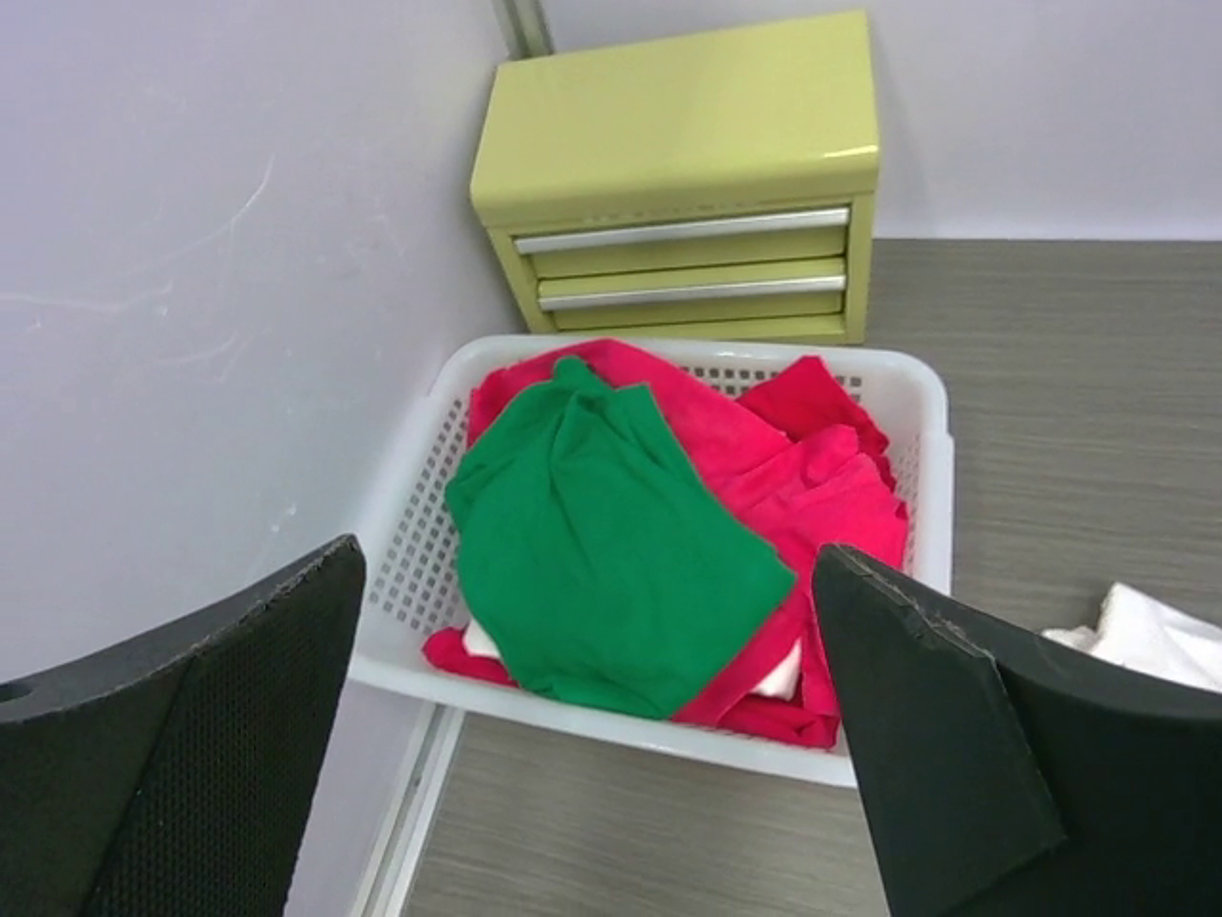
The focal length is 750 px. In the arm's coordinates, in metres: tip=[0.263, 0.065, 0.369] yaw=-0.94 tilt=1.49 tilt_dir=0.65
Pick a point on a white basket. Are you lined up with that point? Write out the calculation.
White basket: pixel (413, 600)
Going straight down, the gripper lands at: (737, 834)
Error right in the picture ≈ -0.200 m
Error up in the picture ≈ 0.143 m
Picture right, in the arm's axes = (cos(yaw), sin(yaw)) = (cos(-0.94), sin(-0.94)) = (0.590, -0.808)
Picture up, in the arm's axes = (-sin(yaw), cos(yaw)) = (0.808, 0.590)
Move = error right · picture right + error up · picture up = -0.200 · (0.590, -0.808) + 0.143 · (0.808, 0.590) = (-0.002, 0.246) m
Target = tip + move = (0.263, 0.065) + (-0.002, 0.246) = (0.261, 0.311) m
Length of the move = √((-0.002)² + 0.246²) = 0.246 m
Lined up (within 0.02 m)? 0.246 ≥ 0.02, so no
